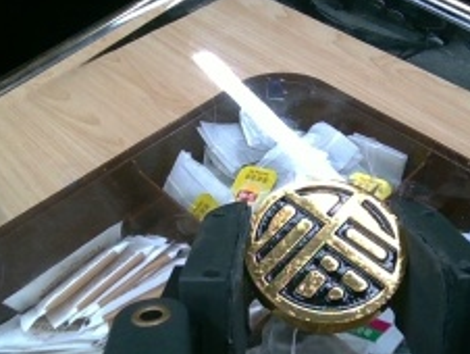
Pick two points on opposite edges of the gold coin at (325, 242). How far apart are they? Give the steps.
Actual span ≈ 3.1 cm
Endpoints: (325, 184), (325, 332)
Apparent span = 332 - 184 = 148 px
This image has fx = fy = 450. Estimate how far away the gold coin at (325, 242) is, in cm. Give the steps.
Depth = focal length × actual span / apparent span = 450 × 3.1 / 148 = 9.4 cm
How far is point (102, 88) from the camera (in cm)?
40.3
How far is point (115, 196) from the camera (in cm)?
26.3
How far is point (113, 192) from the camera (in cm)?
26.1
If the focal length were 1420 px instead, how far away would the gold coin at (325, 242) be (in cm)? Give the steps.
Depth = focal length × actual span / apparent span = 1420 × 3.1 / 148 = 29.7 cm
